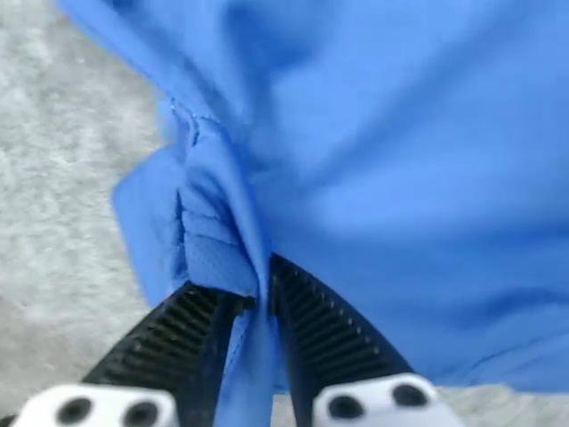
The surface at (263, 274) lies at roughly 0.126 m from the camera.
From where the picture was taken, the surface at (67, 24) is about 0.126 m away.
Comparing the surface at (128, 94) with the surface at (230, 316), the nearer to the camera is the surface at (230, 316).
